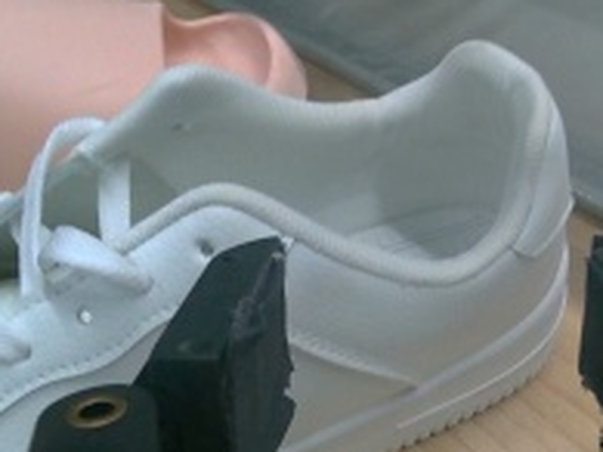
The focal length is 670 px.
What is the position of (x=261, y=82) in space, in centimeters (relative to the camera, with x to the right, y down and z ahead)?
(-1.6, -6.2, 29.5)

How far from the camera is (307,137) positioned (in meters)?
0.203

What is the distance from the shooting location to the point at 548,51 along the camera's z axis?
346 millimetres

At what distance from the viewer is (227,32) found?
0.325m

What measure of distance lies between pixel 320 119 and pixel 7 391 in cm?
10.9

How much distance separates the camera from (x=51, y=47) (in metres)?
0.265

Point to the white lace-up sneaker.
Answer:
[366, 314]

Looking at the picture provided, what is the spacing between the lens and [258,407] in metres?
0.082

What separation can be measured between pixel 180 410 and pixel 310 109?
5.48 inches

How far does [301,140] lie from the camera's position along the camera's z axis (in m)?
0.203

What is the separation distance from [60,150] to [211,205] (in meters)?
0.052

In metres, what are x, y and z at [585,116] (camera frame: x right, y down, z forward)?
(0.135, -0.052, 0.307)

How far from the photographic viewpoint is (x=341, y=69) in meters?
0.348

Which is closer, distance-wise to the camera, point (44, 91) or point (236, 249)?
point (236, 249)

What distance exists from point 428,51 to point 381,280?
231 mm

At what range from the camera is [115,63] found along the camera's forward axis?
271 mm

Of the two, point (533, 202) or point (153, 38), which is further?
point (153, 38)

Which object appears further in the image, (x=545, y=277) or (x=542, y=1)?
(x=542, y=1)
